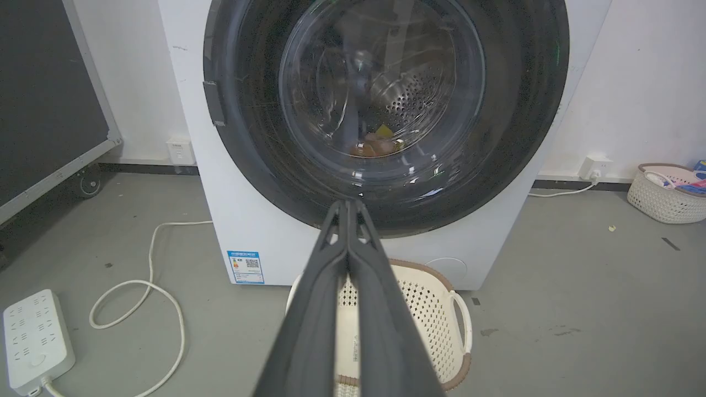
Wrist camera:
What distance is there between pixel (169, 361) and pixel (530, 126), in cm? 78.0
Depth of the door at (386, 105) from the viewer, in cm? 45.6
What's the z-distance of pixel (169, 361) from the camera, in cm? 52.6
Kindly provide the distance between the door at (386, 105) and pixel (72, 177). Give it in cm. 114.3
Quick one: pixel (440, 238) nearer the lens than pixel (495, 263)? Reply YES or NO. YES
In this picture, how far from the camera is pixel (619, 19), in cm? 80.1
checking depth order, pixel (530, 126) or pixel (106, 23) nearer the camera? pixel (530, 126)
